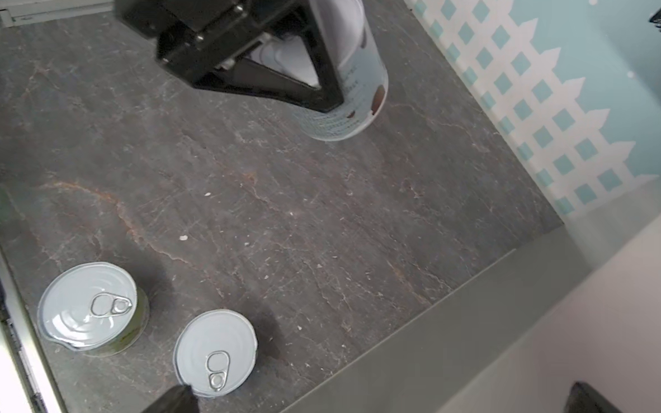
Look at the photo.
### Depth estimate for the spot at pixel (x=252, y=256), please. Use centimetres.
48.7

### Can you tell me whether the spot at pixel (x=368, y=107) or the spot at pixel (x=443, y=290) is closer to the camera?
spot at pixel (x=368, y=107)

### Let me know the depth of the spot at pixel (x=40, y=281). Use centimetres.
43.5

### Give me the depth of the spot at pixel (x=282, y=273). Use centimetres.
48.8

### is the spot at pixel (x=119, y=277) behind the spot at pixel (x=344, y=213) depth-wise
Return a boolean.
false

